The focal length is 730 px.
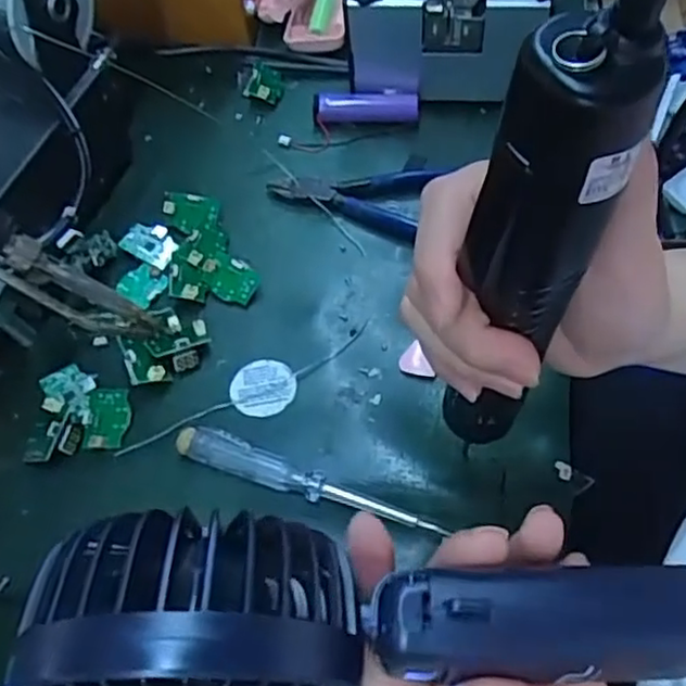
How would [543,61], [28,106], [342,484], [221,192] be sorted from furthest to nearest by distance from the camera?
[221,192]
[28,106]
[342,484]
[543,61]

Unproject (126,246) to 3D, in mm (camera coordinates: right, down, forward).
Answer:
(-125, -57, 434)

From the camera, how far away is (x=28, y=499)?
375 millimetres

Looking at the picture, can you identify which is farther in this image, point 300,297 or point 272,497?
point 300,297

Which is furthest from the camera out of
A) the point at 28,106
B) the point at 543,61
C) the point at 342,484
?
the point at 28,106

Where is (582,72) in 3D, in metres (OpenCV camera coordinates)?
(0.056, -0.064, 0.164)

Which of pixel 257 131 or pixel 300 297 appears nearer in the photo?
pixel 300 297

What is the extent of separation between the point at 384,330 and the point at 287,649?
24.9cm

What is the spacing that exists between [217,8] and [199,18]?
0.055 ft

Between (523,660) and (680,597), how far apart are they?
47mm

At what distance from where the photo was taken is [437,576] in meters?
0.201

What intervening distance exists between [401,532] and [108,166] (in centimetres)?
27.7

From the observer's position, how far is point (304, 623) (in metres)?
0.179

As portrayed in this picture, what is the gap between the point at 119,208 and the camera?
46.2 centimetres

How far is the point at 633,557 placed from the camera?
388 millimetres

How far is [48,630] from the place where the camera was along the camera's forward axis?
0.176 metres

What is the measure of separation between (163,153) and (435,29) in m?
0.192

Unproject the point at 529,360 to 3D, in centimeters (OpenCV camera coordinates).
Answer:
(6.4, 0.6, 24.6)

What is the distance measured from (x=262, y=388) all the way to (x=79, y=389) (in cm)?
9.4

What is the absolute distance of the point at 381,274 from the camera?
0.427 metres

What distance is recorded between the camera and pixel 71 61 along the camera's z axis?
0.385 meters

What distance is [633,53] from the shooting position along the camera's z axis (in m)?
0.168

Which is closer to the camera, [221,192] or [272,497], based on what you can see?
[272,497]
